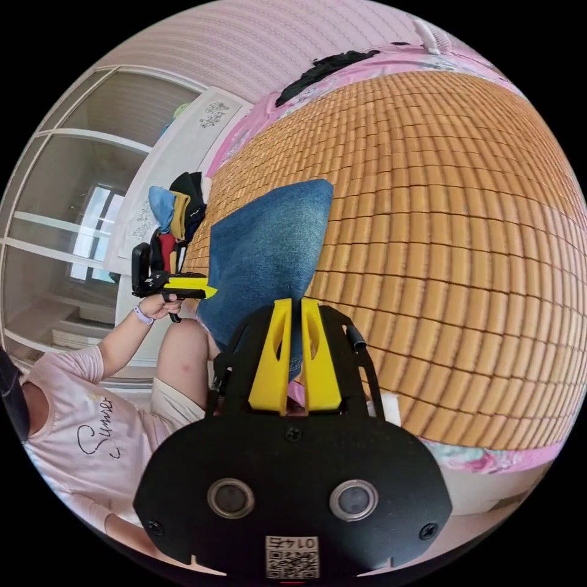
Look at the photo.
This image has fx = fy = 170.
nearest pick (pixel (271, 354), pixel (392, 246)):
pixel (271, 354)
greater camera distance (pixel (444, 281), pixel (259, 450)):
pixel (444, 281)
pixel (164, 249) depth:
80.7cm
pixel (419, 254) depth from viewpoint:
15.8cm
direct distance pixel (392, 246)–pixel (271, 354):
18.8cm
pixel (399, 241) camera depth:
17.6cm
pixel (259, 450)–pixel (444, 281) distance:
20.5cm
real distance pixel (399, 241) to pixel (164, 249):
110.4cm
